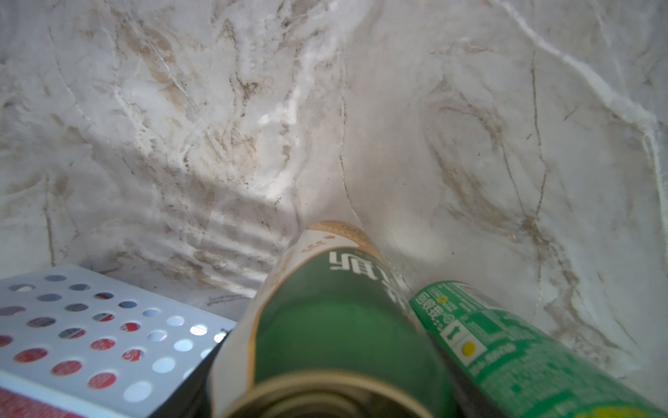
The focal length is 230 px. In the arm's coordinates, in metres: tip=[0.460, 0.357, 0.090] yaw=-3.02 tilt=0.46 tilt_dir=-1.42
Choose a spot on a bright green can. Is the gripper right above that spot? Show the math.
Bright green can: pixel (504, 357)
Going straight down, the gripper lands at: (332, 286)
Gap right in the image ≈ 0.067 m
Gap up in the image ≈ -0.002 m
Image right, in the arm's axes = (cos(yaw), sin(yaw)) = (cos(-3.02), sin(-3.02)) = (-0.993, -0.121)
Image up, in the arm's axes = (-sin(yaw), cos(yaw)) = (0.121, -0.993)
Move = gap right × image right + gap up × image up = 0.067 × (-0.993, -0.121) + (-0.002) × (0.121, -0.993) = (-0.067, -0.006) m
Goal = tip + move = (0.460, 0.357) + (-0.067, -0.006) = (0.393, 0.351) m
Distance to move = √((-0.067)² + (-0.006)²) = 0.067 m
Lined up (within 0.02 m)? 0.067 ≥ 0.02, so no
